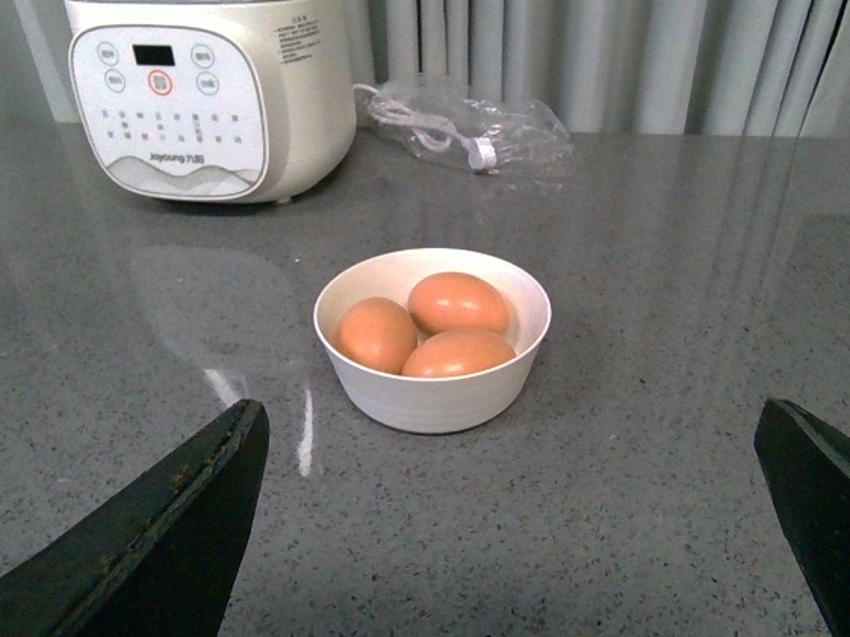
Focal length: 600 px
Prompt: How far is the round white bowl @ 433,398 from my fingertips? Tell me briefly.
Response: About 6.5 in from the round white bowl @ 433,398.

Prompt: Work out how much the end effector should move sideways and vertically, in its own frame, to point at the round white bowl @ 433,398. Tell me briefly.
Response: Move the gripper 0.7 in left and 4.2 in down.

